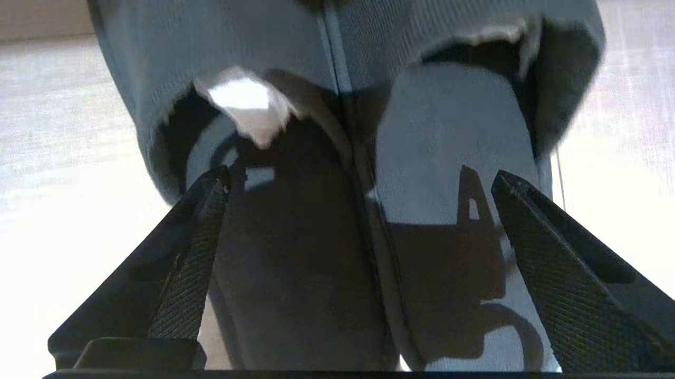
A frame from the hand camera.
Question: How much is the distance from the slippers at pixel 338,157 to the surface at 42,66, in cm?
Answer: 16.1

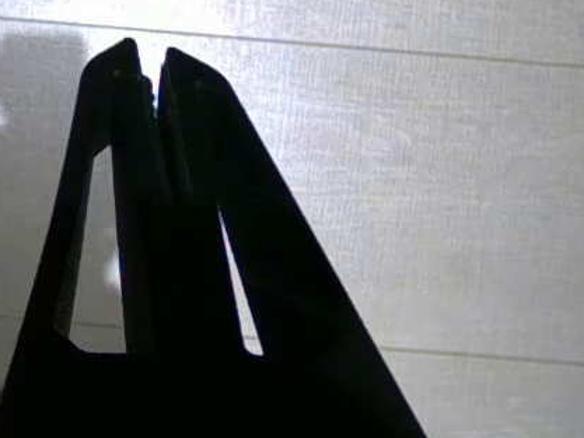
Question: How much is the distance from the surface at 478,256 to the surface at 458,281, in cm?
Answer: 2.1

